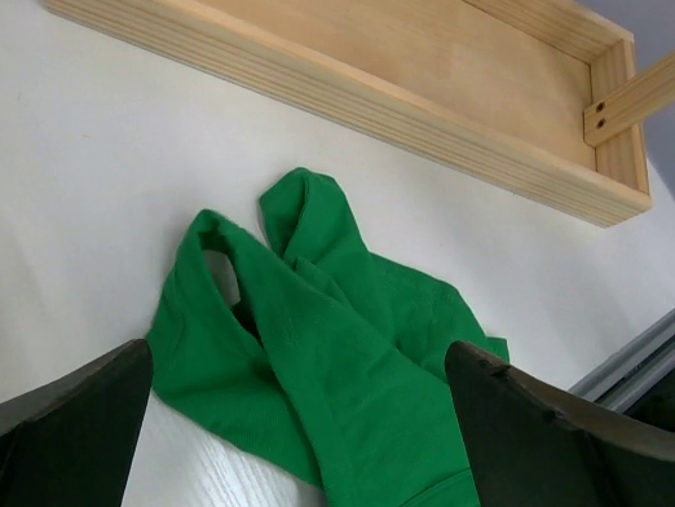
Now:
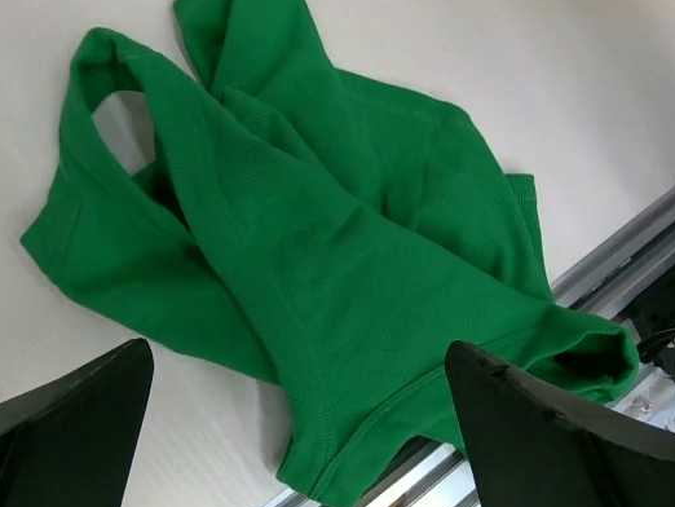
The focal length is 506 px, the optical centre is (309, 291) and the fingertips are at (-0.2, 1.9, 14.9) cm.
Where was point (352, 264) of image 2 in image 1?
[381, 391]
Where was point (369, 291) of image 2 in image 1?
[391, 414]
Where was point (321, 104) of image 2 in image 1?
[357, 274]
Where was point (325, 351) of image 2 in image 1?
[357, 458]
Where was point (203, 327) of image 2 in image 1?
[264, 432]
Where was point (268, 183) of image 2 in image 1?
[325, 323]
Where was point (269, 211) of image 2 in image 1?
[324, 344]
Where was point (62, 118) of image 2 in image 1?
[175, 266]
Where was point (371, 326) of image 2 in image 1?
[392, 442]
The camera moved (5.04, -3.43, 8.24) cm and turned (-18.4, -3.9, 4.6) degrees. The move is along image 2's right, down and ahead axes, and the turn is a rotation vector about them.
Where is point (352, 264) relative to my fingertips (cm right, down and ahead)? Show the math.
In image 1: (381, 391)
Lens distortion: small
With the camera's turn undone = (381, 391) rotated by (18.4, 3.9, -4.6) degrees = (417, 220)
Parallax in x = 417 - 352 = 65 px
Pixels from centre = 417 - 309 = 108 px
Depth = (focal length · move right - pixels from centre · move ahead) / parallax = (506 · 5.04 - 108 · 8.24) / 65 = (2550.24 - 889.92) / 65 = 1660.32 / 65 = 25.5 cm
Right of the camera = (x - centre x) · depth / focal length = (352 - 309) · 25.5 / 506 = 2.2 cm
Down from the camera = (y - centre y) · depth / focal length = (264 - 291) · 25.5 / 506 = -1.4 cm
Offset = (right, down, depth) - fingertips = (2.2, -1.4, 25.5) - (-0.2, 1.9, 14.9) = (2.4, -3.3, 10.6) cm
Is that point where the fingertips would close? no
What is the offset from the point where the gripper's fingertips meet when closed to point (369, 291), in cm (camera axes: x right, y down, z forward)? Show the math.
In image 1: (391, 414)
Lens distortion: small
With the camera's turn undone = (391, 414) rotated by (18.4, 3.9, -4.6) degrees = (428, 241)
Parallax in x = 428 - 369 = 59 px
Pixels from centre = 428 - 309 = 119 px
Depth = (focal length · move right - pixels from centre · move ahead) / parallax = (506 · 5.04 - 119 · 8.24) / 59 = (2550.24 - 980.56) / 59 = 1569.68 / 59 = 26.6 cm
Right of the camera = (x - centre x) · depth / focal length = (369 - 309) · 26.6 / 506 = 3.2 cm
Down from the camera = (y - centre y) · depth / focal length = (291 - 291) · 26.6 / 506 = 0.0 cm
Offset = (right, down, depth) - fingertips = (3.2, 0.0, 26.6) - (-0.2, 1.9, 14.9) = (3.4, -1.9, 11.7) cm
Is that point where the fingertips would close? no
